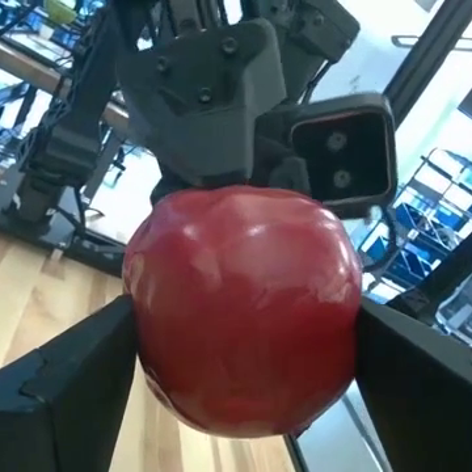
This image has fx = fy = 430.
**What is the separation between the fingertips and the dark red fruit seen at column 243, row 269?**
2.4 cm

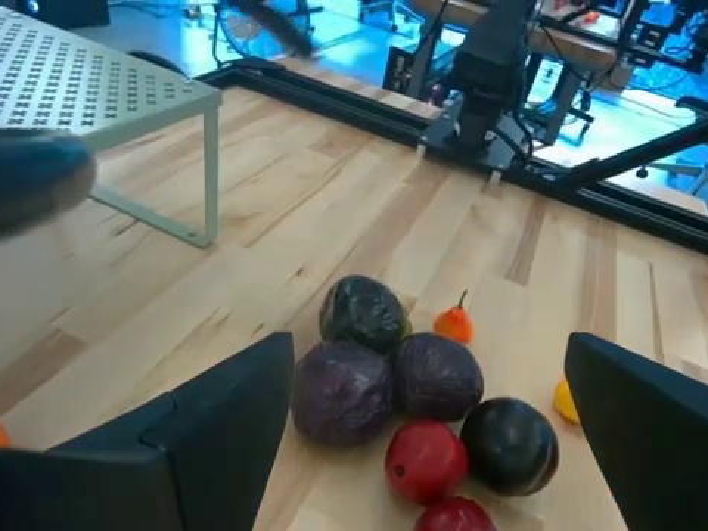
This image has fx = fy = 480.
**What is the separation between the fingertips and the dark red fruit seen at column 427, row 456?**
17.4 cm

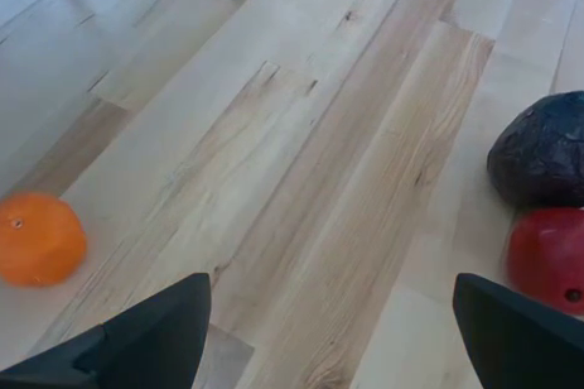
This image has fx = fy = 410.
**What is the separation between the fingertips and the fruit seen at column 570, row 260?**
11.3 cm

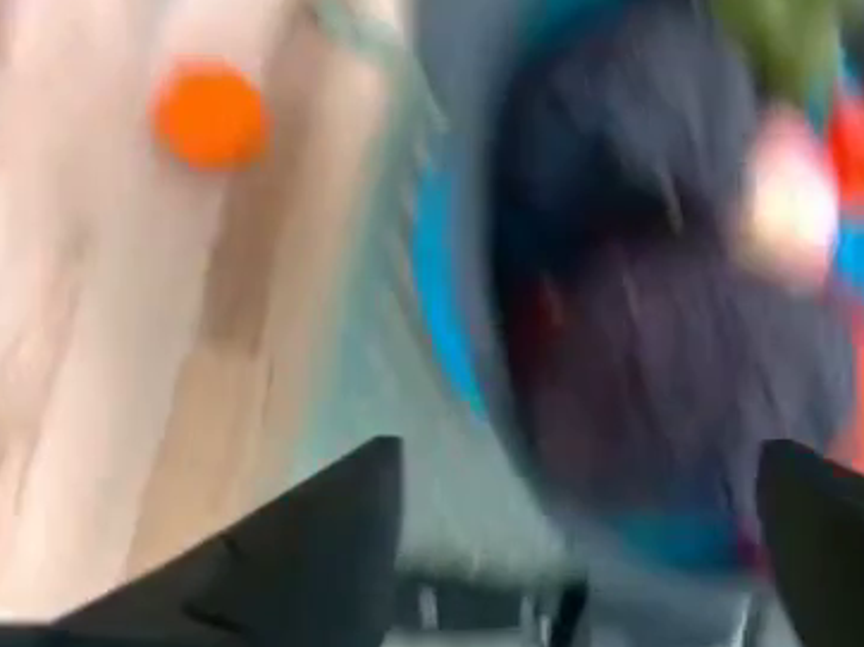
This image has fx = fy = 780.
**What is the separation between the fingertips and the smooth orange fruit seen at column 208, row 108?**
26.5 cm

